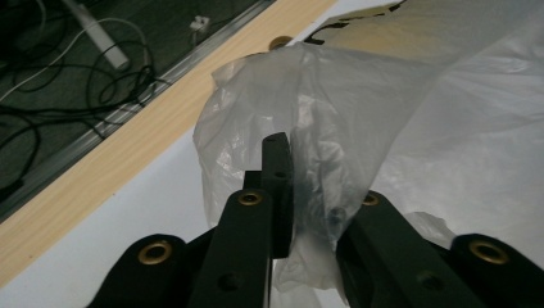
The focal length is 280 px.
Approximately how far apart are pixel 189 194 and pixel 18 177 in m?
1.153

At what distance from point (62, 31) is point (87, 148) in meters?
0.664

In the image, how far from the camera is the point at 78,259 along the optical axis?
358 millimetres

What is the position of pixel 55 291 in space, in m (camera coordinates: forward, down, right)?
(0.347, 0.173, -0.272)

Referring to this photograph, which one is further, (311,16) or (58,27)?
(58,27)

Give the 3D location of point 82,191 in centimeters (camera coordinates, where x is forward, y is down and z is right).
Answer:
(41.2, 5.6, -28.3)

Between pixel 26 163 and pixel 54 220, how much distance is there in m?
0.994

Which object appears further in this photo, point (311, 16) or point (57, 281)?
point (311, 16)

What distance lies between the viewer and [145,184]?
0.388 metres

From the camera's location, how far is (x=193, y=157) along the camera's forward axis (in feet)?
1.301

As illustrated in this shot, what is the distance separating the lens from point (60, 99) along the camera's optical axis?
47.95 inches

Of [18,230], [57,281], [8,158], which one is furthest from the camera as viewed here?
[8,158]

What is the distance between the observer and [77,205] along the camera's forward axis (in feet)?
1.328

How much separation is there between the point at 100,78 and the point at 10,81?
1.407ft

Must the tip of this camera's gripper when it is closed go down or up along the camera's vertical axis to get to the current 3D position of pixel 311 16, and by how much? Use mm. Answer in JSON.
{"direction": "up", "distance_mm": 243}

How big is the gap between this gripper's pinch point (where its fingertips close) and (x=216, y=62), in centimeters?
41.3

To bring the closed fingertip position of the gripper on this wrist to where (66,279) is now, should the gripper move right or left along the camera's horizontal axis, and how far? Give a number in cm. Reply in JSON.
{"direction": "left", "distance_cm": 27.2}

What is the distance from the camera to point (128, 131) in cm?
44.3

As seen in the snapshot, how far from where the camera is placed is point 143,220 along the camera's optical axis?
14.60 inches

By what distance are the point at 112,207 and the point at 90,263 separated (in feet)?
0.243

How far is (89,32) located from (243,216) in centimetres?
160.9

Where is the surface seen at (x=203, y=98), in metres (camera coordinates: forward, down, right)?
(0.454, -0.091, -0.112)

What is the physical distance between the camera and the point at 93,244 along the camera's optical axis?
364mm

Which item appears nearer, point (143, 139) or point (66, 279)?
point (66, 279)

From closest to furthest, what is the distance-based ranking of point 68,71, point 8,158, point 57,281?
point 57,281
point 8,158
point 68,71

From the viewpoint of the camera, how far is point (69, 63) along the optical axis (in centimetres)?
127.8

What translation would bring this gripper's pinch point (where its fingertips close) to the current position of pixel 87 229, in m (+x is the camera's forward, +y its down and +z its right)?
(0.260, 0.099, -0.258)
